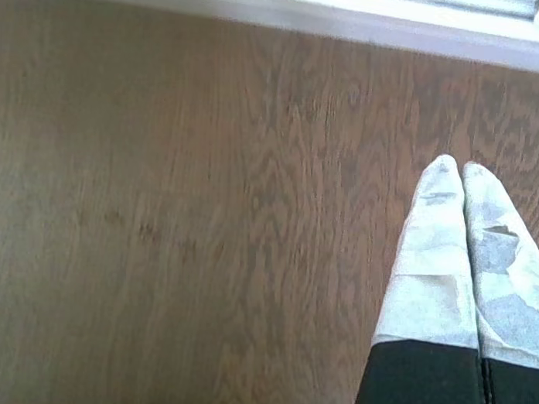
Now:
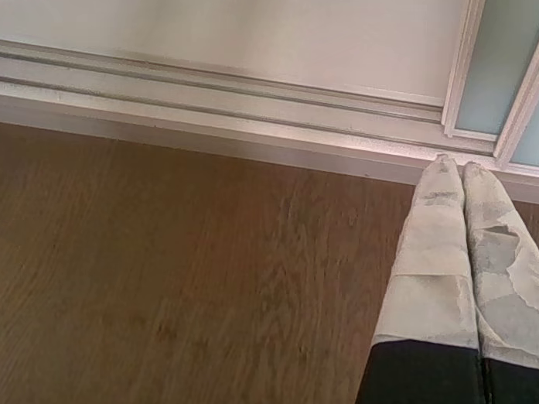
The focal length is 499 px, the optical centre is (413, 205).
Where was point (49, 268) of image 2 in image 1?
[4, 158]
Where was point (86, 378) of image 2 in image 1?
[70, 280]
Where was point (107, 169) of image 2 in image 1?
[50, 33]
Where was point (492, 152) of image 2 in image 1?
[532, 15]
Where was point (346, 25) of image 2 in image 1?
out of view
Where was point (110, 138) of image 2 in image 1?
out of view
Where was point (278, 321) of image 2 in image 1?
[273, 220]
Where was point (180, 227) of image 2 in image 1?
[148, 107]
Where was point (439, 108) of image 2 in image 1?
out of view
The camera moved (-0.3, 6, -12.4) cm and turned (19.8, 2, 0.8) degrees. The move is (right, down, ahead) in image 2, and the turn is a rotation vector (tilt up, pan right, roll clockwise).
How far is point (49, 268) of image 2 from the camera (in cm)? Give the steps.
Match in image 1: (4, 158)
Lens distortion: too large to triangulate
Estimated depth ≈ 65.6 cm
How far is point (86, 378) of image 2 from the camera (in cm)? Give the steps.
Match in image 1: (70, 280)
Lens distortion: small
Without the rotation = (70, 280) rotated by (-19.8, -2, -0.8) degrees = (0, 485)
Disparity in y = 485 - 378 = 107 px
Pixels from centre = 485 - 205 = 280 px
Depth = (focal length * move down - pixels from centre * move ahead) / disparity = (499 * 6 - 280 * (-12.4)) / 107 = (2994 - (-3472)) / 107 = 6466 / 107 = 60.4 cm
